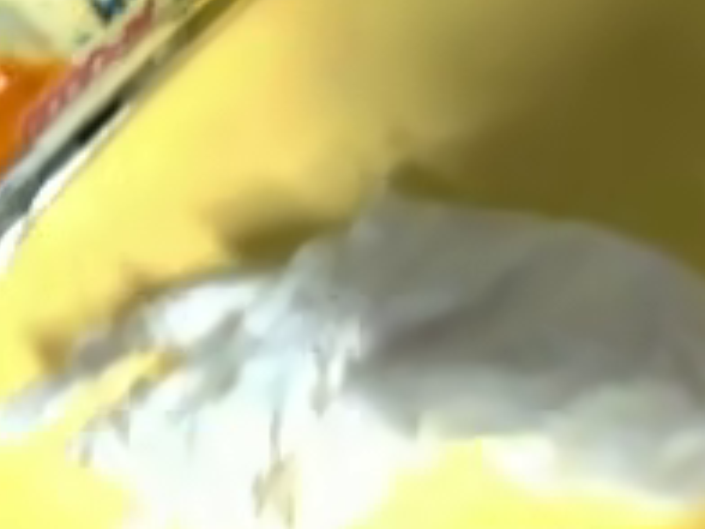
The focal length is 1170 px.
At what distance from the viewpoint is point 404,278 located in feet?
0.599

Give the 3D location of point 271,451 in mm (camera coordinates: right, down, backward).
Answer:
(-13, 30, -186)

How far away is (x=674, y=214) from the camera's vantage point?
6.91 inches

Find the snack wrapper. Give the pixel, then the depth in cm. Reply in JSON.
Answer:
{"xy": [52, 1], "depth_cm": 19.1}

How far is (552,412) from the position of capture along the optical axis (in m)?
0.171

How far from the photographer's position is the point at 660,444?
16.9cm

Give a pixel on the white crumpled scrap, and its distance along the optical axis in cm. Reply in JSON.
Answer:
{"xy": [426, 383], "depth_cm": 17.8}

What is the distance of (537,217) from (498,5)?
0.034 meters

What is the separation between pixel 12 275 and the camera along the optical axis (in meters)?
0.198

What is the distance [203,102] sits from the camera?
7.59 inches

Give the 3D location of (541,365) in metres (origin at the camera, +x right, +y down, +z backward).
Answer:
(0.027, 0.014, -0.172)

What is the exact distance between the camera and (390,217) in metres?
0.186

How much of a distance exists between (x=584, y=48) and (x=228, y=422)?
0.080 m

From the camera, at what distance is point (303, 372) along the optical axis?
0.183m
